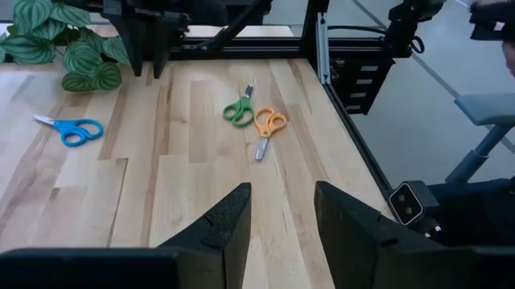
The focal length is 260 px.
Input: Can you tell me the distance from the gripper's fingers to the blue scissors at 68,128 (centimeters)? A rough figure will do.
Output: approx. 44 cm
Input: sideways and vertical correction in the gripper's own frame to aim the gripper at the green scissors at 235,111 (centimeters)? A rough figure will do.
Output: 6 cm left / 5 cm down
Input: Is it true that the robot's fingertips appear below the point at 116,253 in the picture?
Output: no
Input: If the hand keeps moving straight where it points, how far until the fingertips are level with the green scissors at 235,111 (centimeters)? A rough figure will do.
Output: approx. 37 cm
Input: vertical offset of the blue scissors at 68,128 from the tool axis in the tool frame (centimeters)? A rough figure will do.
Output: 6 cm down
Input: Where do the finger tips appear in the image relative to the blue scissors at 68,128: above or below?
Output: below
